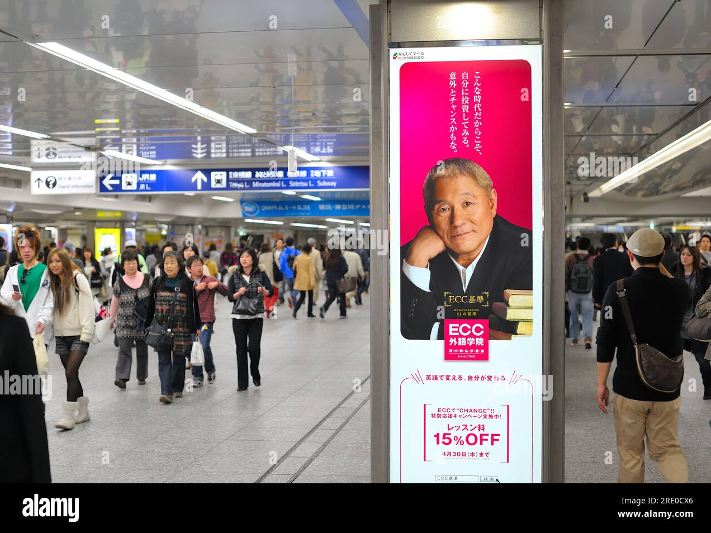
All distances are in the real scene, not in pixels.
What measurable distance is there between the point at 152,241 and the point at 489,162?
3460cm

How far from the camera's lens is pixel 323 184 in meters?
14.6

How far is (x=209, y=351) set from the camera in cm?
888

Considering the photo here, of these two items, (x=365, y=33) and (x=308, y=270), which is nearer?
(x=365, y=33)

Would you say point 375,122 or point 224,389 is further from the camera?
point 224,389

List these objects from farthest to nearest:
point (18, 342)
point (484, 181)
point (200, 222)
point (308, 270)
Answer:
point (200, 222)
point (308, 270)
point (484, 181)
point (18, 342)

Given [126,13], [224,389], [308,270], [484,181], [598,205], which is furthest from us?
[598,205]

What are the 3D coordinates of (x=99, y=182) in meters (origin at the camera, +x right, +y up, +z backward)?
(-5.51, 1.81, -14.76)

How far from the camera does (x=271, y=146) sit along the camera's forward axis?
44.7ft

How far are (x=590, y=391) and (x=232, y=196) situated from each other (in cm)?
1981

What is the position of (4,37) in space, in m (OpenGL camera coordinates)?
(-3.34, 2.18, -6.51)

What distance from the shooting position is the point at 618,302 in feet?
12.9

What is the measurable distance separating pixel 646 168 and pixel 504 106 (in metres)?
14.1

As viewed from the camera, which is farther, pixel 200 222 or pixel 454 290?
pixel 200 222

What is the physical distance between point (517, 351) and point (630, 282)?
84 centimetres

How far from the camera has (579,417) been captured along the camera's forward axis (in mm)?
6754

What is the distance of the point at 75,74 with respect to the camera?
26.2 ft

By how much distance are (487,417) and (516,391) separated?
21 centimetres

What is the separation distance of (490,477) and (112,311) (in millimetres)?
5998

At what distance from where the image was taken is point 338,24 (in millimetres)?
6243

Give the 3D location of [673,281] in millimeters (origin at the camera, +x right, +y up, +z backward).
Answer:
(1827, -88, -3920)

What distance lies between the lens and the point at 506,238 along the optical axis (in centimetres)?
368

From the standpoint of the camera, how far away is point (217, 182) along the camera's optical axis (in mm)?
14869
